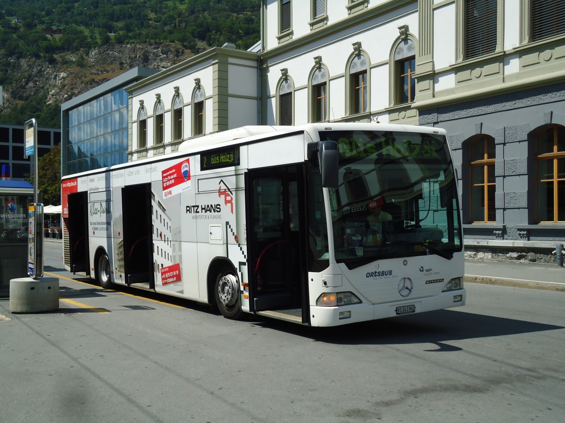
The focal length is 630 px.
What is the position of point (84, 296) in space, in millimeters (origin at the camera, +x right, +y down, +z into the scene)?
(-4214, 1823, 13484)

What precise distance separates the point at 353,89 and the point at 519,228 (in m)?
9.61

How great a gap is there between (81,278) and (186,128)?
17.9 meters

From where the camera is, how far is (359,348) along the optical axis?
25.6 feet

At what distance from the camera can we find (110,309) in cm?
1149

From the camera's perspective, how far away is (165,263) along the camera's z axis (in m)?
11.9

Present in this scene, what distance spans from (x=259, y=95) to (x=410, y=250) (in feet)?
80.0

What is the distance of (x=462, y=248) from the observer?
8.88m

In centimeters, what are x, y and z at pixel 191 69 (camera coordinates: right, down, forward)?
(-489, -769, 3412)

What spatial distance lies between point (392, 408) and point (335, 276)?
8.63ft

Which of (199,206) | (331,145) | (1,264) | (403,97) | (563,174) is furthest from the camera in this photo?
(403,97)

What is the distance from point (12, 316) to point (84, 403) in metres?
5.69

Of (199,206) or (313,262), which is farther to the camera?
(199,206)

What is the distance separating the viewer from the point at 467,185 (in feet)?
67.5

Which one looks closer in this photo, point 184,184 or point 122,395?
point 122,395

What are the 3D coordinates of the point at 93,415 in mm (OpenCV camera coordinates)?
(-1595, 1727, 5348)

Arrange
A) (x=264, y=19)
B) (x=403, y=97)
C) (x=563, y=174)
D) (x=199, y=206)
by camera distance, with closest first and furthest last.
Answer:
(x=199, y=206)
(x=563, y=174)
(x=403, y=97)
(x=264, y=19)

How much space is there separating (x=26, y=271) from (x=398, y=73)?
1541 centimetres

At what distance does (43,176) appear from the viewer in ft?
218

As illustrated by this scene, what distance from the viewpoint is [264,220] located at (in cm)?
923

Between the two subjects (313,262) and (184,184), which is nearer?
(313,262)

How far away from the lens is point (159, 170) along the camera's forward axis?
12.0 m

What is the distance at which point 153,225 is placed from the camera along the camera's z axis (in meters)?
12.3
